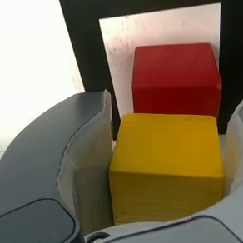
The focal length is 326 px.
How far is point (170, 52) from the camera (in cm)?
16.8
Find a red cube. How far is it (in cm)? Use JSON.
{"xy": [176, 79], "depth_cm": 15.0}
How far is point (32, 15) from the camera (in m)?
0.172
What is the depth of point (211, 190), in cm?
10.7
